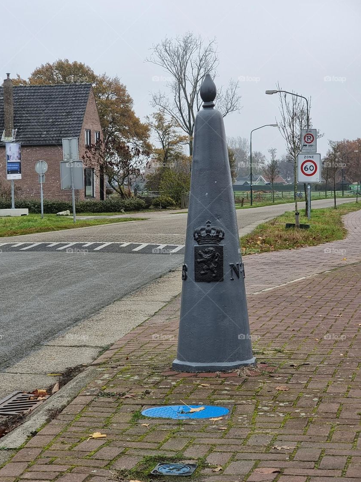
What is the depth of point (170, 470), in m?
3.342
